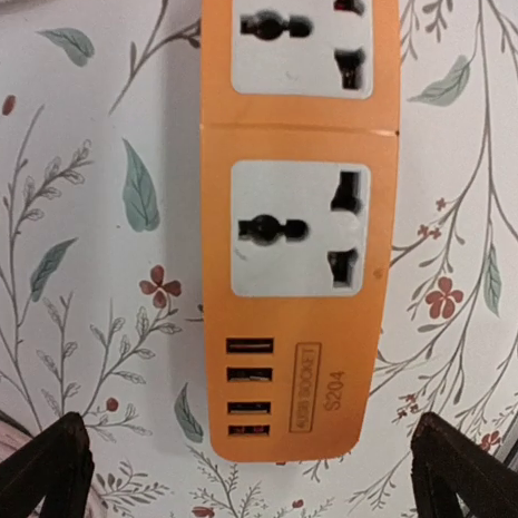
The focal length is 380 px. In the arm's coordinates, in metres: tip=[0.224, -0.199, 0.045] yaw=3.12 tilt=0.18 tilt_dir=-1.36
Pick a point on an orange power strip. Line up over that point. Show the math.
Orange power strip: at (291, 351)
Going straight down, the gripper lands at: (252, 412)
Gap right in the picture: about 0.011 m
Gap up in the picture: about 0.021 m
Picture right, in the arm's axes = (cos(yaw), sin(yaw)) = (cos(3.12), sin(3.12)) = (-1.000, 0.022)
Picture up, in the arm's axes = (-sin(yaw), cos(yaw)) = (-0.022, -1.000)
Move = gap right * picture right + gap up * picture up = 0.011 * (-1.000, 0.022) + 0.021 * (-0.022, -1.000) = (-0.011, -0.021) m
Target = tip + move = (0.224, -0.199) + (-0.011, -0.021) = (0.213, -0.220) m
Distance to move = sqrt((-0.011)^2 + (-0.021)^2) = 0.024 m
Lined up before the move (within 0.02 m)? 0.024 >= 0.02, so no
